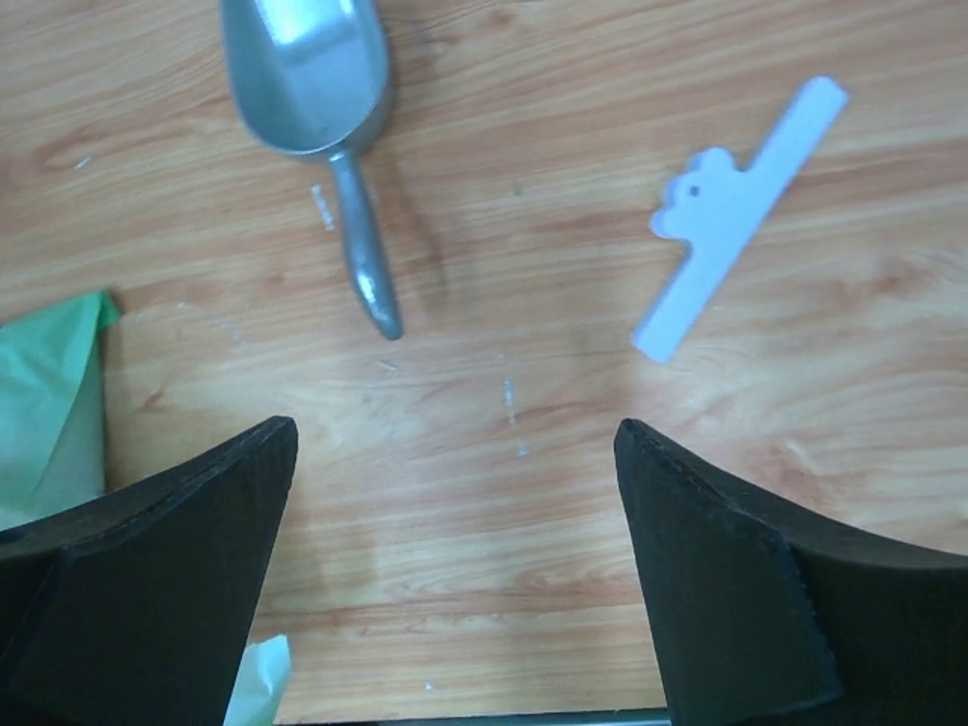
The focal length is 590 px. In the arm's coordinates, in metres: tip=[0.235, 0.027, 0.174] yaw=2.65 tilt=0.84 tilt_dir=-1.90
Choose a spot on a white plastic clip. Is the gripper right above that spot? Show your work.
White plastic clip: at (717, 204)
Going straight down, the gripper lands at: (521, 384)
Error right in the picture ≈ 0.093 m
Error up in the picture ≈ 0.087 m
Picture right, in the arm's axes = (cos(yaw), sin(yaw)) = (cos(2.65), sin(2.65)) = (-0.882, 0.472)
Picture up, in the arm's axes = (-sin(yaw), cos(yaw)) = (-0.472, -0.882)
Move = error right × picture right + error up × picture up = 0.093 × (-0.882, 0.472) + 0.087 × (-0.472, -0.882) = (-0.123, -0.033) m
New position = tip + move = (0.235, 0.027) + (-0.123, -0.033) = (0.112, -0.006) m
Length of the move = √((-0.123)² + (-0.033)²) = 0.127 m
Lined up (within 0.02 m)? 0.127 ≥ 0.02, so no
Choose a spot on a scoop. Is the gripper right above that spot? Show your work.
Scoop: at (307, 61)
Going straight down, the gripper lands at: (521, 384)
Error right in the picture ≈ -0.108 m
Error up in the picture ≈ 0.167 m
Picture right, in the arm's axes = (cos(yaw), sin(yaw)) = (cos(2.65), sin(2.65)) = (-0.882, 0.472)
Picture up, in the arm's axes = (-sin(yaw), cos(yaw)) = (-0.472, -0.882)
Move = error right × picture right + error up × picture up = -0.108 × (-0.882, 0.472) + 0.167 × (-0.472, -0.882) = (0.016, -0.198) m
New position = tip + move = (0.235, 0.027) + (0.016, -0.198) = (0.251, -0.171) m
Length of the move = √(0.016² + (-0.198)²) = 0.199 m
Lined up (within 0.02 m)? 0.199 ≥ 0.02, so no
